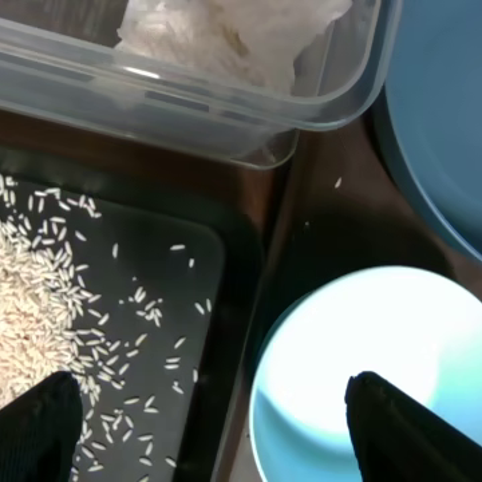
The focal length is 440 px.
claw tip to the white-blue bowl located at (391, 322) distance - 6 in.
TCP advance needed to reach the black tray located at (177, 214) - 5 in.
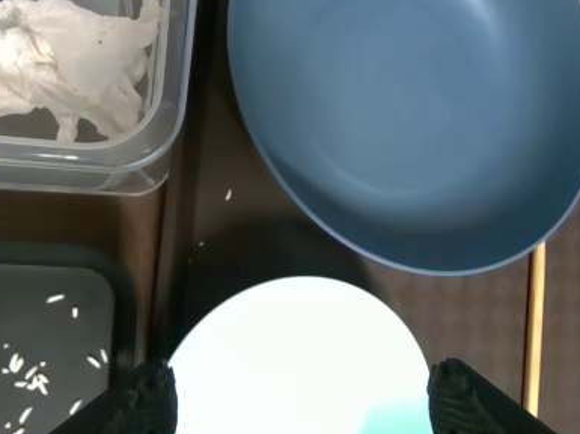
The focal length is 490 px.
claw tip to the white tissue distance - 6 in.
